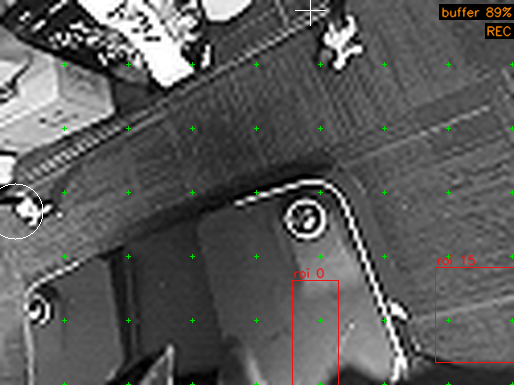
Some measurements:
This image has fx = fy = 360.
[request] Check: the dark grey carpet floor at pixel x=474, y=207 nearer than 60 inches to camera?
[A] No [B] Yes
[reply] B
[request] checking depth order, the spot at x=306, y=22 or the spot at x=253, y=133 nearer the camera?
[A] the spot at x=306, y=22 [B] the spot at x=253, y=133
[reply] A
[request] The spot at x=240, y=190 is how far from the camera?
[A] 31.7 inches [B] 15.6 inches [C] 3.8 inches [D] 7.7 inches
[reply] A
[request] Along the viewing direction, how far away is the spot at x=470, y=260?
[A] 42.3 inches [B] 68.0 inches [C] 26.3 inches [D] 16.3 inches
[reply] C
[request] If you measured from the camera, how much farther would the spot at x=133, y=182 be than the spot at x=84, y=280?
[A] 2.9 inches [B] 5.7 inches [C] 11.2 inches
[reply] C
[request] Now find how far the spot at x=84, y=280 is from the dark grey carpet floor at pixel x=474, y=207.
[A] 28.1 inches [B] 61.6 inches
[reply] A
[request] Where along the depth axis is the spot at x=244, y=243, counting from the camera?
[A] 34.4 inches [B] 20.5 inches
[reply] B
